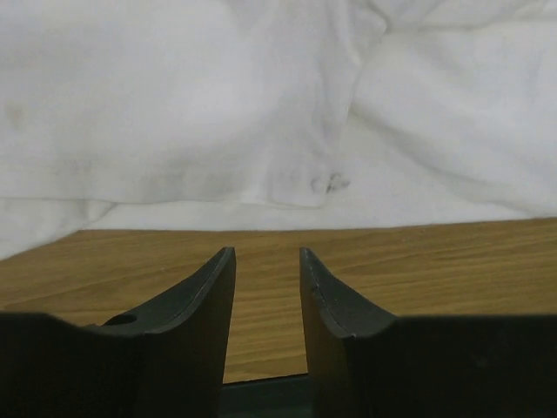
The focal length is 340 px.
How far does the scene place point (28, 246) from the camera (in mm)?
197

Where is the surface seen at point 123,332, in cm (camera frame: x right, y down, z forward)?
(-2.9, 2.2, 6.2)

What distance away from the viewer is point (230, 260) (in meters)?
0.130

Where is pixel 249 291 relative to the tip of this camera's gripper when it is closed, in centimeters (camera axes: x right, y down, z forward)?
(-1.6, 3.8, 9.7)

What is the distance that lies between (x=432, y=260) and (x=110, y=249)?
22.5 cm

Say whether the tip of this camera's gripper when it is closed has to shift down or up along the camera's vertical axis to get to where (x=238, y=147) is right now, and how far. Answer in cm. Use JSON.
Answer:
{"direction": "up", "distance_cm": 5.5}

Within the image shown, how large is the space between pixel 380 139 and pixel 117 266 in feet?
0.609

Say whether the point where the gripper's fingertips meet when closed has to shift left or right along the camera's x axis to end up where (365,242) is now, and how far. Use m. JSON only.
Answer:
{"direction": "right", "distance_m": 0.065}

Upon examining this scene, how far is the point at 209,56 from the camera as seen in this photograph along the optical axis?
0.166 metres

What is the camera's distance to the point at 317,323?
0.251 feet

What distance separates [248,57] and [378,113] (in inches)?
3.00

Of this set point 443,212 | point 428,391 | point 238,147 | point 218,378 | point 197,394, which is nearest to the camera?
point 428,391

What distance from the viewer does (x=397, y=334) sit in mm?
34

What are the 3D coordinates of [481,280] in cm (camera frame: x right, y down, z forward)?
(15.8, 5.3, 26.6)

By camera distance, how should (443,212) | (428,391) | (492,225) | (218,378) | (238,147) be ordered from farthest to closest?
1. (492,225)
2. (443,212)
3. (238,147)
4. (218,378)
5. (428,391)

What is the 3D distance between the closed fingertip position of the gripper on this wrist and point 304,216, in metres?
0.072

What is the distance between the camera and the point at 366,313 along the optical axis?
0.256ft

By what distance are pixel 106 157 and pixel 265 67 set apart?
0.098 m

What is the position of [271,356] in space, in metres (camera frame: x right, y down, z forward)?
(-0.007, 0.119, 0.282)

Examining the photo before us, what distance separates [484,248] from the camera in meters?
0.251

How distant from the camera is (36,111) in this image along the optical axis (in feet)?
0.564

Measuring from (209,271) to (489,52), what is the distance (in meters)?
0.183

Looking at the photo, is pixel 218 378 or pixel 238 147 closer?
pixel 218 378

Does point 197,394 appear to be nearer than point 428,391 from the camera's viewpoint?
No

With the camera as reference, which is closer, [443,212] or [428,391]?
[428,391]

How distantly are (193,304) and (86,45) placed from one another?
14.4cm

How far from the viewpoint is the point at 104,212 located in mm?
199
